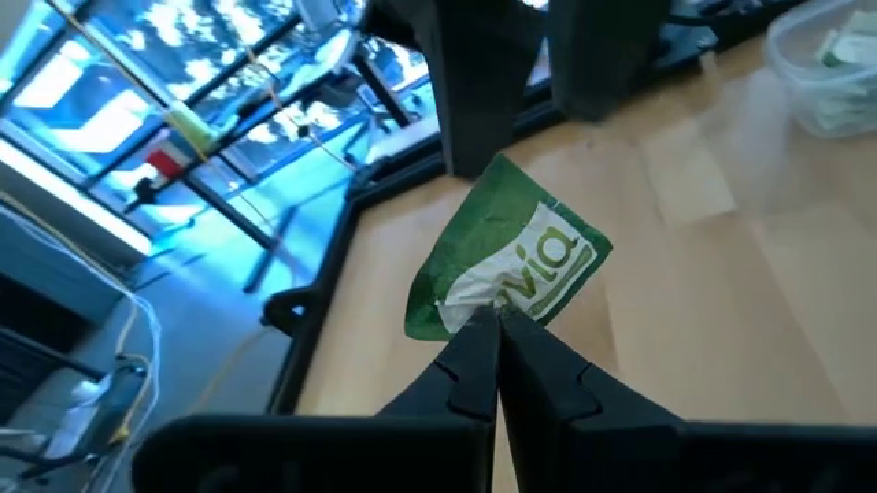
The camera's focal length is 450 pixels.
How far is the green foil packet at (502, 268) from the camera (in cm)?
11.6
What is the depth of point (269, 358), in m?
2.066
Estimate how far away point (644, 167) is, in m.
0.357
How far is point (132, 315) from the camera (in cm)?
349.4
